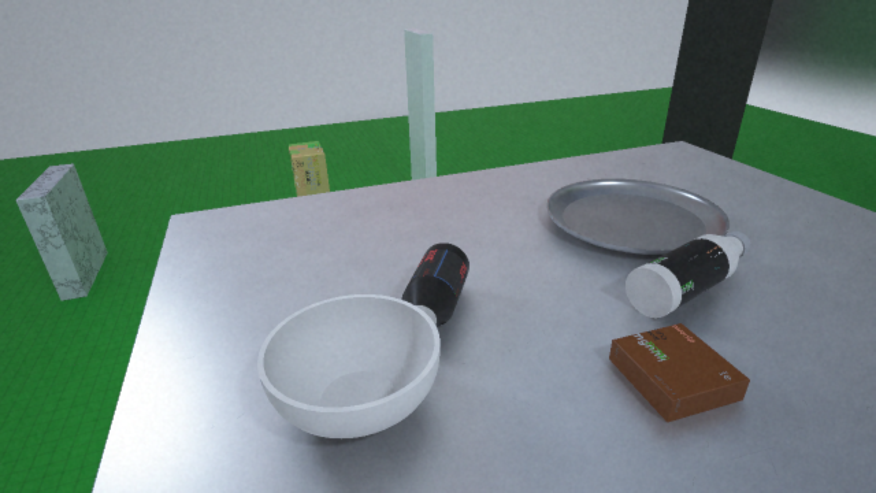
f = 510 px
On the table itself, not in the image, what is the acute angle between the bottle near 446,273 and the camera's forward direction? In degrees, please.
roughly 15 degrees
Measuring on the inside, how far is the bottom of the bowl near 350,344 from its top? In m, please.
roughly 0.056 meters
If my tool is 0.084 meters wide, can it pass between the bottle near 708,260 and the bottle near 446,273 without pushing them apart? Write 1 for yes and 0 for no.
1
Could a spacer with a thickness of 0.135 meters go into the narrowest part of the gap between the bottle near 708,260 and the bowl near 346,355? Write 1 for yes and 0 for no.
1
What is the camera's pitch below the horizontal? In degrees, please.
roughly 28 degrees
